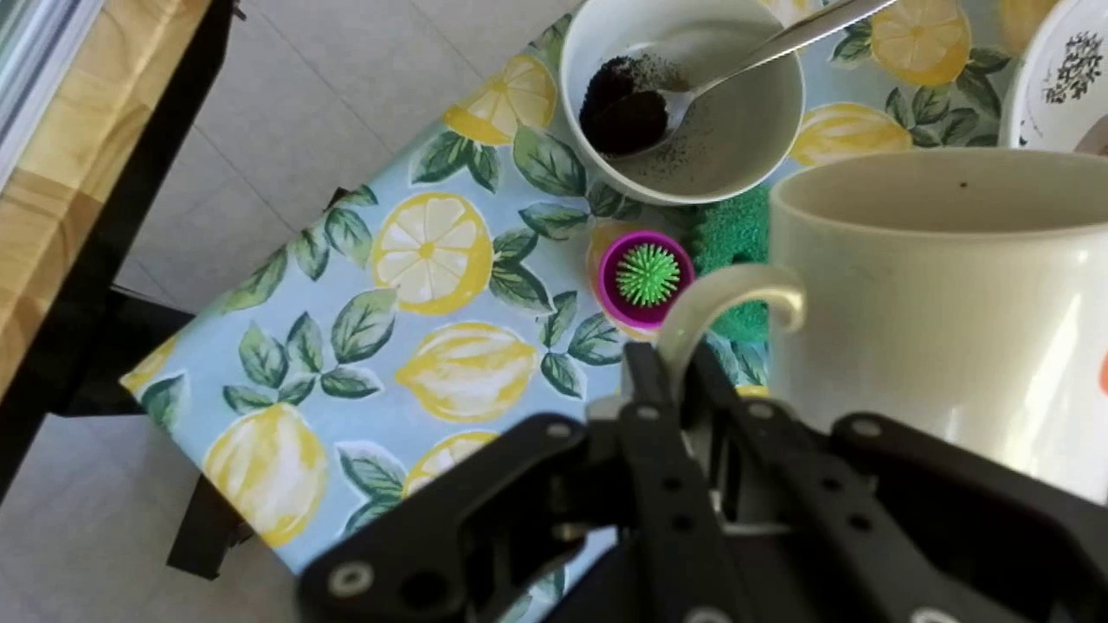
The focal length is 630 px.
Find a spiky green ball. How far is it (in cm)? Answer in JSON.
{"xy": [647, 271], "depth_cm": 38.1}
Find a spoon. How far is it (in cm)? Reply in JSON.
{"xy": [636, 111], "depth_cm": 40.2}
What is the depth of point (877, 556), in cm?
8.0
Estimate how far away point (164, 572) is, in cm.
102.9
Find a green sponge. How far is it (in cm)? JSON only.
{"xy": [729, 236], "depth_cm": 38.6}
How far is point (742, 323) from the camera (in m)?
0.385
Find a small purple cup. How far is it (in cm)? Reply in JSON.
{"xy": [636, 317], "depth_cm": 37.8}
